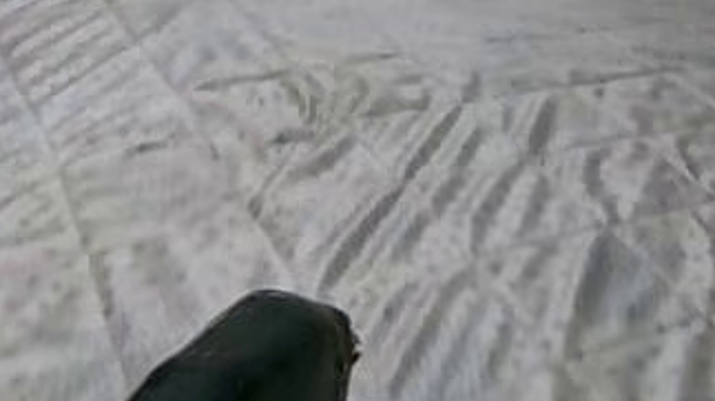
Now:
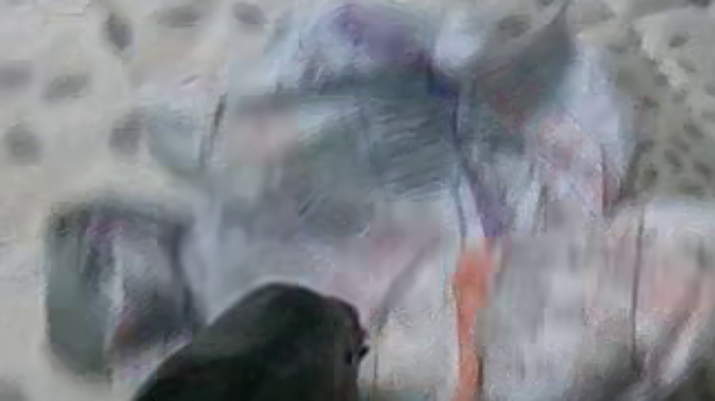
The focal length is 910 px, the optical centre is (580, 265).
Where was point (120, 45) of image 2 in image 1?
out of view
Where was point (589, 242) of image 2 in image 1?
out of view
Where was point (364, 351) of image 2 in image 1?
out of view
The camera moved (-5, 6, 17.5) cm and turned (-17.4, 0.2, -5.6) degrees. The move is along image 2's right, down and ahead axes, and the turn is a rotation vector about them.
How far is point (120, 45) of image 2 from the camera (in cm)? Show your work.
Same point in image 1: out of view, so can't triangulate
Depth ≈ 15.7 cm
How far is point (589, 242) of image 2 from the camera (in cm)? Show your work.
Same point in image 1: out of view, so can't triangulate
Depth ≈ 11.5 cm
